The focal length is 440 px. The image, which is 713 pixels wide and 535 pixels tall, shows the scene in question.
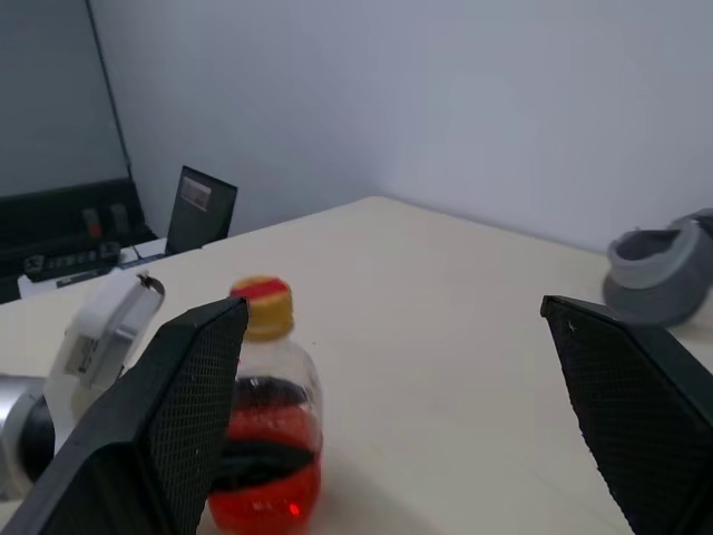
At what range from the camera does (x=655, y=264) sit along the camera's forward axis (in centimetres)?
41.2

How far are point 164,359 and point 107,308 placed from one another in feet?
0.423

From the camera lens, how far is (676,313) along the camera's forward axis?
0.407 m

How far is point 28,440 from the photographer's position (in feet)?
0.652

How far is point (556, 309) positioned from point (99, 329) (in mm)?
164

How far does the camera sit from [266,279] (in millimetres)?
213

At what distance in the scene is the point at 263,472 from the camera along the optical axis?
0.218 m

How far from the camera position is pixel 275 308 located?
0.206 meters

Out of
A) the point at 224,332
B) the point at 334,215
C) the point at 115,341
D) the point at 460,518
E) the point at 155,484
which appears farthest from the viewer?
the point at 334,215

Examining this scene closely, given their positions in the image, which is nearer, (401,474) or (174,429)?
(174,429)

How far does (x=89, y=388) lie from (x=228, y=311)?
13.0cm

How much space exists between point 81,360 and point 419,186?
713 millimetres

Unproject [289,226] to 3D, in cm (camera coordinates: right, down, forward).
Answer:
(-10.8, -7.4, 77.9)

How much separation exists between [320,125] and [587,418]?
0.952 meters

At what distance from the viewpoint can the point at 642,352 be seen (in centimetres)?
6.9

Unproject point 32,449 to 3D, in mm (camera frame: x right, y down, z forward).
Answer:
(-145, 83, 199)

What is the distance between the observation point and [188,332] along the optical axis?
2.91 inches

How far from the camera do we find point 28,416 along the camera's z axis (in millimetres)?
202

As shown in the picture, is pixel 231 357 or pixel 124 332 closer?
pixel 231 357

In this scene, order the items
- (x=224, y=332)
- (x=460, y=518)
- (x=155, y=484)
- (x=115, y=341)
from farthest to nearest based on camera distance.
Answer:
(x=460, y=518) → (x=115, y=341) → (x=224, y=332) → (x=155, y=484)

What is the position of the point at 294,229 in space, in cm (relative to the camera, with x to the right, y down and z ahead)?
(-9.6, -6.9, 76.5)

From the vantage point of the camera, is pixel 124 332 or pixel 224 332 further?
pixel 124 332
